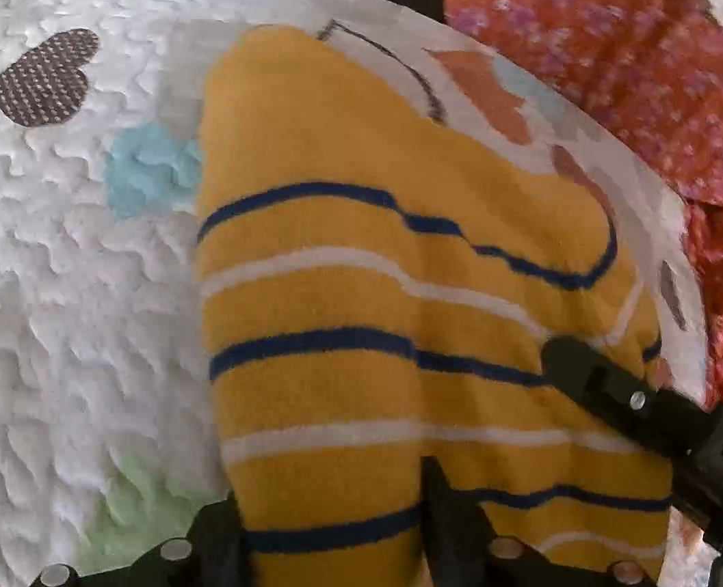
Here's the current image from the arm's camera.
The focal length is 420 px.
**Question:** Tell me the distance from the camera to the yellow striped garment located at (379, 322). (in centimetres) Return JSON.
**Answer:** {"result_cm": 11.2}

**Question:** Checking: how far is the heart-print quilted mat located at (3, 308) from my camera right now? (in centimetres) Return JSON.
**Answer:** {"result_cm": 12.7}

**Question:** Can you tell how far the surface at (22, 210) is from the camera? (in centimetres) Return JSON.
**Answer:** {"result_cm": 14.3}

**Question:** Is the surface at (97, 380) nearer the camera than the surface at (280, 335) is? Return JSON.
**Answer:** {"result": false}

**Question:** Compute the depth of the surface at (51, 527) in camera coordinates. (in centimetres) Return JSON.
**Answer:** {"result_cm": 10.6}

